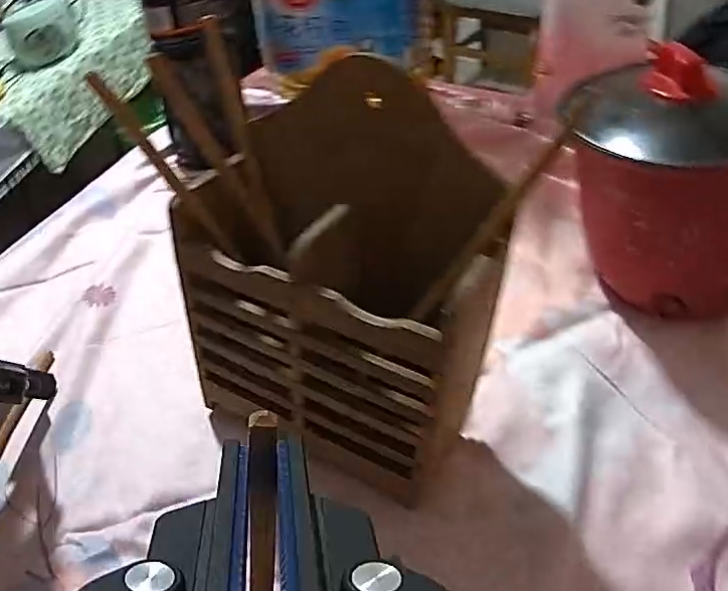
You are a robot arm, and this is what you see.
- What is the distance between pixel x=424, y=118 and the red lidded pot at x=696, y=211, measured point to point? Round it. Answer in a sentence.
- Pixel x=424, y=118 and the red lidded pot at x=696, y=211 sit about 17 cm from each other.
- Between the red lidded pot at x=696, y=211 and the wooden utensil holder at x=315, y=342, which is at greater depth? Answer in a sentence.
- For the red lidded pot at x=696, y=211 versus the wooden utensil holder at x=315, y=342, the deeper object is the red lidded pot.
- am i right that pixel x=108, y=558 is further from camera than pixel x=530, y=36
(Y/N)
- N
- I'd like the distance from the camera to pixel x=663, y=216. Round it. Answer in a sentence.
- The distance from the camera to pixel x=663, y=216 comes out to 32 cm.
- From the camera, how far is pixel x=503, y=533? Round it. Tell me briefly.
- The depth of pixel x=503, y=533 is 29 cm.
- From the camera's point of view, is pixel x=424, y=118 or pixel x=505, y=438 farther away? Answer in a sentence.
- Out of pixel x=505, y=438 and pixel x=424, y=118, the one further from the camera is pixel x=505, y=438.
